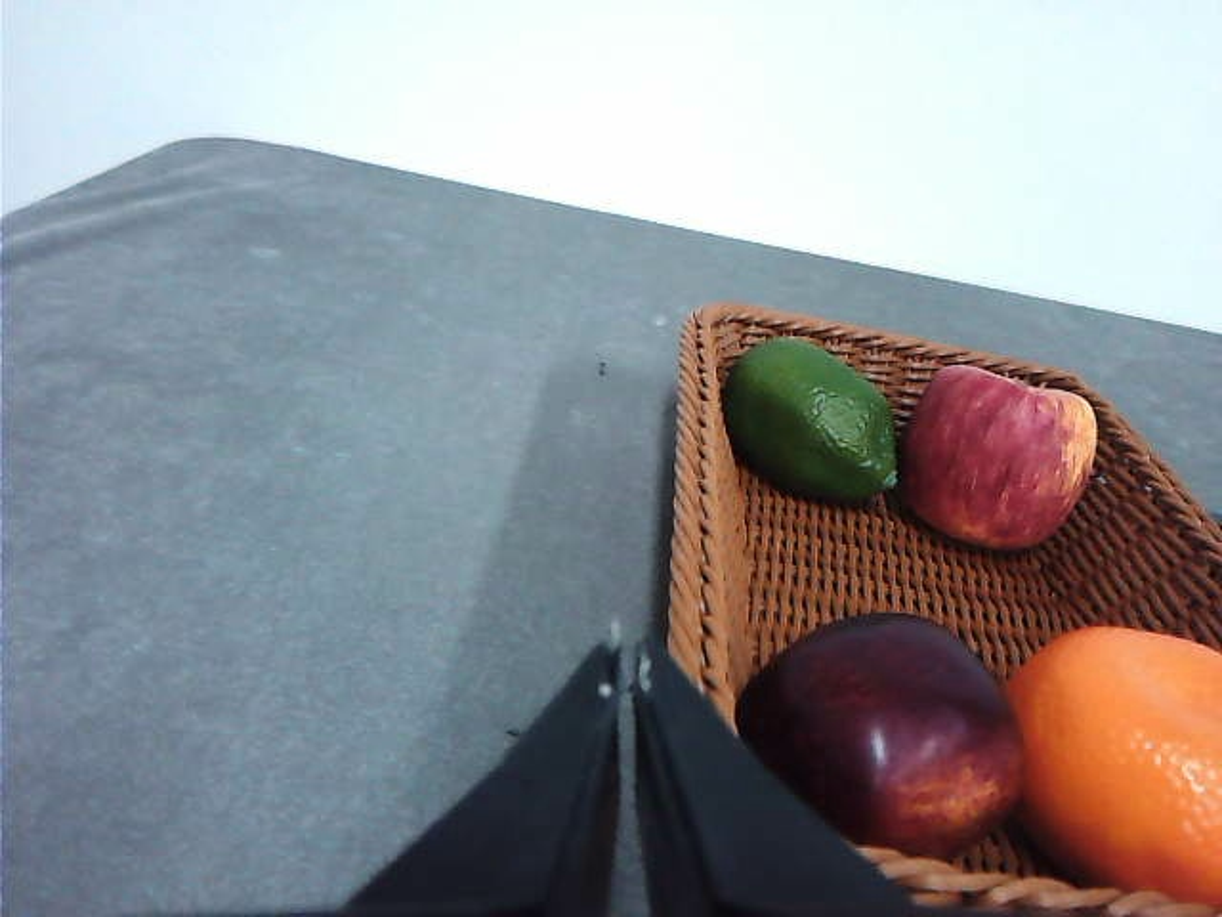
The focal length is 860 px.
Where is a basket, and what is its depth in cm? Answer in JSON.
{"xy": [770, 564], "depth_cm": 33.3}
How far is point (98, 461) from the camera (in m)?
0.329
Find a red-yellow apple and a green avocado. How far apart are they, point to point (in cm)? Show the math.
Red-yellow apple: pixel (999, 449), depth: about 33.1 cm
Green avocado: pixel (808, 421), depth: about 35.2 cm
Gap in the image plane: about 6.9 cm
Depth gap = 35.2 - 33.1 = 2.1 cm
Distance = sqrt(gap in the image plane^2 + depth gap^2) = sqrt(6.9^2 + 2.1^2) = 7.2 cm
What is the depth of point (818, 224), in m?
0.717
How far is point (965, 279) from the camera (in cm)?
73.6
